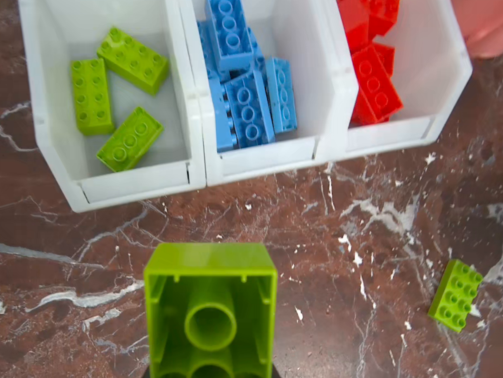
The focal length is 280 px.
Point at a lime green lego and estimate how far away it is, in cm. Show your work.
Pixel: (210, 283)
Endpoints: (150, 356), (271, 356)
Size in the image = 271 - 150 = 121 px
Physical size ~ 3.2 cm
Distance = focal length * physical size / size in the image = 280 * 3.2 / 121 = 7.4 cm
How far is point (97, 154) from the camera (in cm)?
26.5
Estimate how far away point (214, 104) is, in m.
0.26
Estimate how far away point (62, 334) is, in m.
0.26
